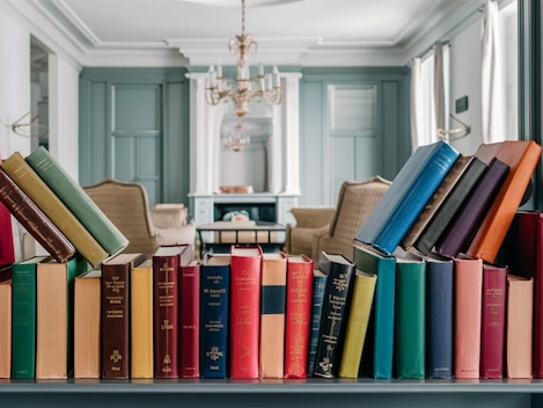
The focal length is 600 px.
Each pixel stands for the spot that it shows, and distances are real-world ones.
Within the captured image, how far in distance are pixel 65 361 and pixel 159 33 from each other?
21.0 feet

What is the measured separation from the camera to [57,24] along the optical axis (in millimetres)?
6255

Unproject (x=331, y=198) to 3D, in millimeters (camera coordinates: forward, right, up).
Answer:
(7903, 787, 68)

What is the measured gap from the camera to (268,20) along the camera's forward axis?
21.4 feet

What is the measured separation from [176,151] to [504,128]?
13.9ft

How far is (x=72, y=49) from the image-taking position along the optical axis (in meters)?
7.06

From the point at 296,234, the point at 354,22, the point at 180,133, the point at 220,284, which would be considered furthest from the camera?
the point at 180,133

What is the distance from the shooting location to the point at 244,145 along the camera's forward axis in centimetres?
751

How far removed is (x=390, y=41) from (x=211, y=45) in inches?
87.0

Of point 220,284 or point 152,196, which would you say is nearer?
point 220,284

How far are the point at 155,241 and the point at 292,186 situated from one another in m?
4.01

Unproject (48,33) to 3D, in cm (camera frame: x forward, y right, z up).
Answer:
(613, -232, 178)

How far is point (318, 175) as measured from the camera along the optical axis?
789cm

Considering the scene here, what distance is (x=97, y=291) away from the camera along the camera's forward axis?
1084 mm

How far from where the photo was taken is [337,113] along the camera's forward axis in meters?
8.01

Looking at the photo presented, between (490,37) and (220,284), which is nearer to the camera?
(220,284)

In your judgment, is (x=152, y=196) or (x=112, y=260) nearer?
(x=112, y=260)

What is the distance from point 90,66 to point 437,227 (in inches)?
288

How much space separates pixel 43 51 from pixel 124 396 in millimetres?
6920

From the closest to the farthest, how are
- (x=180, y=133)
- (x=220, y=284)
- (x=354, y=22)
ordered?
1. (x=220, y=284)
2. (x=354, y=22)
3. (x=180, y=133)

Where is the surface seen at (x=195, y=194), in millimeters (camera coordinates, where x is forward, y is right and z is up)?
(7480, -959, 123)

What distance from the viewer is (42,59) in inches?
295

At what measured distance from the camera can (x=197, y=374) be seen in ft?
3.59
